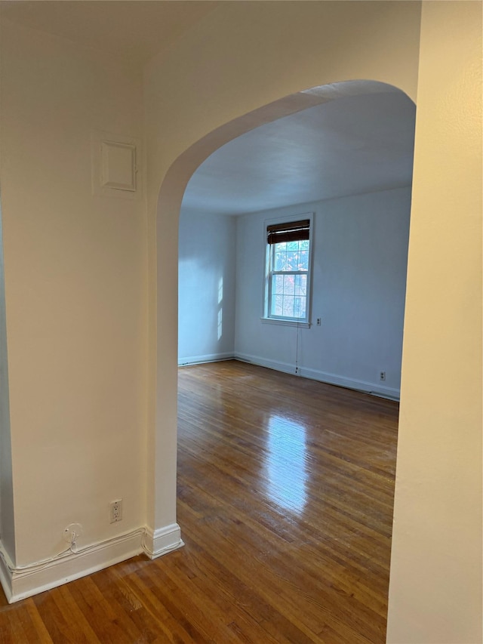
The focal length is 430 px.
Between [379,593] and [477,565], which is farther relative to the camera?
[379,593]

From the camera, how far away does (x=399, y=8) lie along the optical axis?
3.67ft

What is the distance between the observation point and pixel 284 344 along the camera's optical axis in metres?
6.91

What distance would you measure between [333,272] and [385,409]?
6.64ft

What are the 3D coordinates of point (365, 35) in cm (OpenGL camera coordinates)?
(34, 79, -121)

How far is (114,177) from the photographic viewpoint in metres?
2.12

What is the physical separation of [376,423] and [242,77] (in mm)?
3786

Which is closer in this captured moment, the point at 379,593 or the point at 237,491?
the point at 379,593

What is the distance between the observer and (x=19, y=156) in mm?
1867

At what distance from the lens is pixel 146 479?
2391 mm

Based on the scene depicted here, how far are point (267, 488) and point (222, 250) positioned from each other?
5.09 meters

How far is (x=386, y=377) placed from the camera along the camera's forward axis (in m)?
5.46

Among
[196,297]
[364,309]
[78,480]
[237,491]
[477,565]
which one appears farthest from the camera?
[196,297]

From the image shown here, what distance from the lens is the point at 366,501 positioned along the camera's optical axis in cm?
296

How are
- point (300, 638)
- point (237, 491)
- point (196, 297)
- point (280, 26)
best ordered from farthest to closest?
point (196, 297) → point (237, 491) → point (300, 638) → point (280, 26)

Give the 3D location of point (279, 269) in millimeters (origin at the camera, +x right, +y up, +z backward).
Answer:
(614, 838, -6996)

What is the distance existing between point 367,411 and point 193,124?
391 cm

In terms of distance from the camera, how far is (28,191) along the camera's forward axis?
6.25ft

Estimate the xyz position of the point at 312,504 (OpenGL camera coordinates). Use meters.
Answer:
(0.48, -1.23, -2.92)

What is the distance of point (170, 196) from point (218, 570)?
1.92 m

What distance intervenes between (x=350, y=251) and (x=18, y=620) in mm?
5114

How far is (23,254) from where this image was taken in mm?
1916

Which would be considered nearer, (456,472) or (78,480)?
(456,472)
